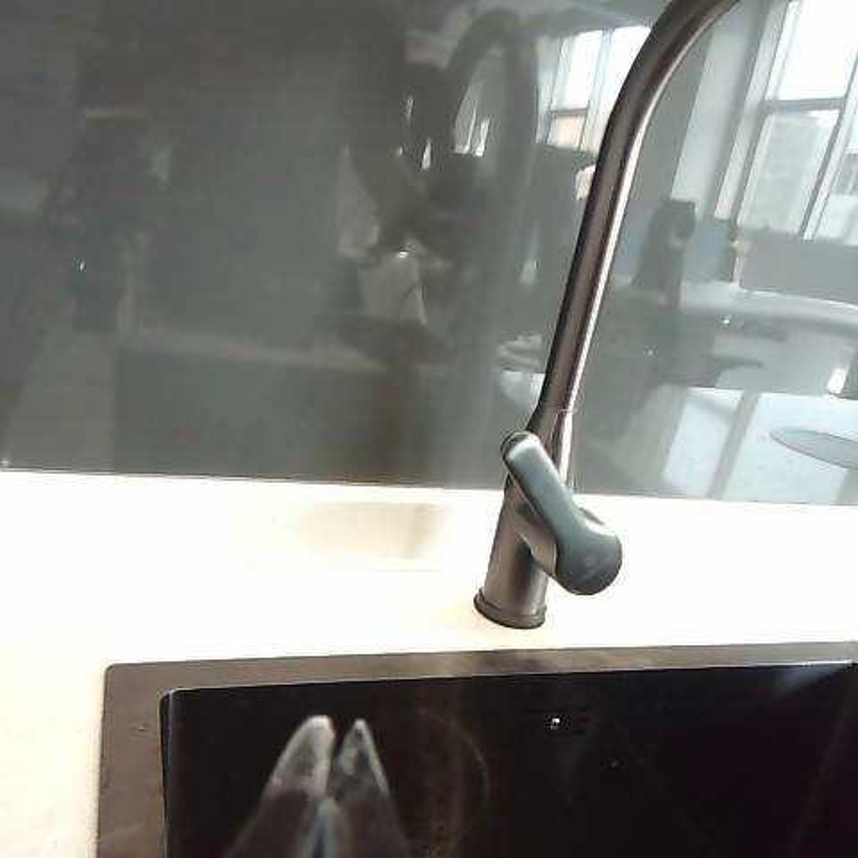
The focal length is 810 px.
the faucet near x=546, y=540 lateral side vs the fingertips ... Right
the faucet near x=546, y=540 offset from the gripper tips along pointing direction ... 31 cm
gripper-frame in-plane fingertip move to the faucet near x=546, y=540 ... 8 cm to the right / 20 cm down
